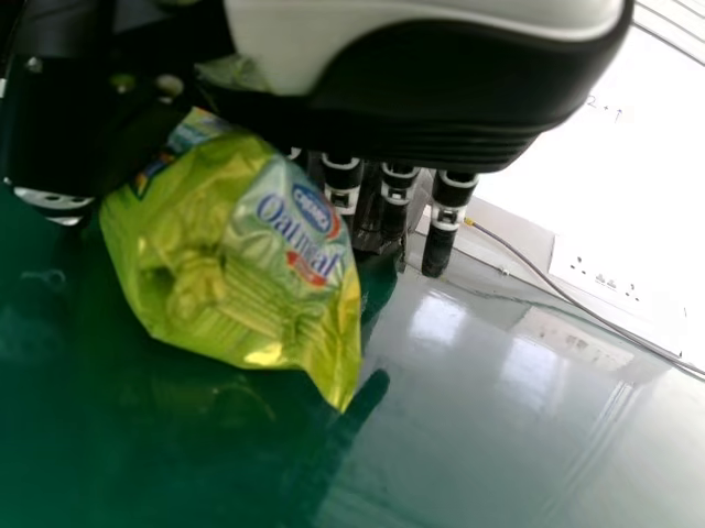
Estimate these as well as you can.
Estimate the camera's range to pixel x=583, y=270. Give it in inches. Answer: 24.2 in
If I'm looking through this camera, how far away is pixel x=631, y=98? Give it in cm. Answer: 61.6 cm
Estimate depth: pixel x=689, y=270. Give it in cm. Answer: 61.4 cm
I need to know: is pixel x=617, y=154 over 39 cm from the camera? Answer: Yes
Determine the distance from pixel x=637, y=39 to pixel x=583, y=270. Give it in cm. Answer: 45.6 cm
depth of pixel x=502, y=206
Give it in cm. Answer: 68.7 cm
